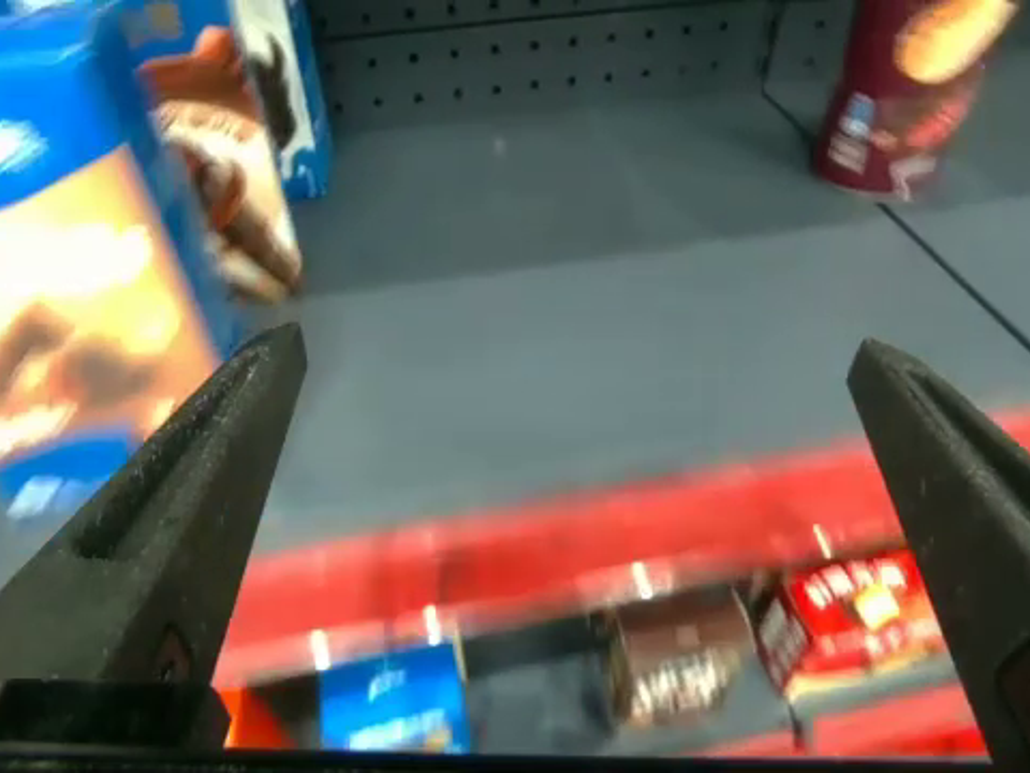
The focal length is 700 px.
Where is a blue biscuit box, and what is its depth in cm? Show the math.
Position in the image: (395, 709)
Edge pixels: (322, 697), (462, 697)
Span in pixels = 462 − 322 = 140 px
Real span ≈ 8.6 cm
Depth = focal length × real span ÷ span in pixels = 700 × 8.6 ÷ 140 = 43.0 cm
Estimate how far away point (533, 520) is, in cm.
23.5
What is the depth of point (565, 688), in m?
0.542
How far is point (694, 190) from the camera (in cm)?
35.8
